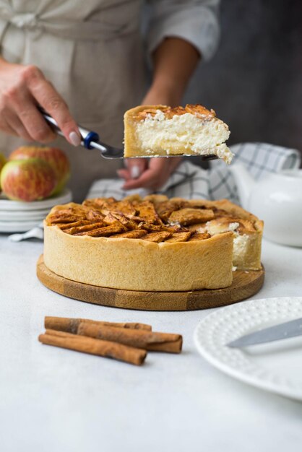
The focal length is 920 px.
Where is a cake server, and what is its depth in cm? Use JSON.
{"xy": [100, 145], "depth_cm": 98.8}
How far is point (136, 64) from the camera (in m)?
1.408
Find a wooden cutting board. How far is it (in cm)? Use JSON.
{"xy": [154, 298], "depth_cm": 87.1}
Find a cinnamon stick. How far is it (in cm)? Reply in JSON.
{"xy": [93, 346], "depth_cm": 77.4}
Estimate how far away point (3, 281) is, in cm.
95.6
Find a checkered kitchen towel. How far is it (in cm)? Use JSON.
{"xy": [212, 176], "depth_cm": 133.2}
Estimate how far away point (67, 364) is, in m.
0.767
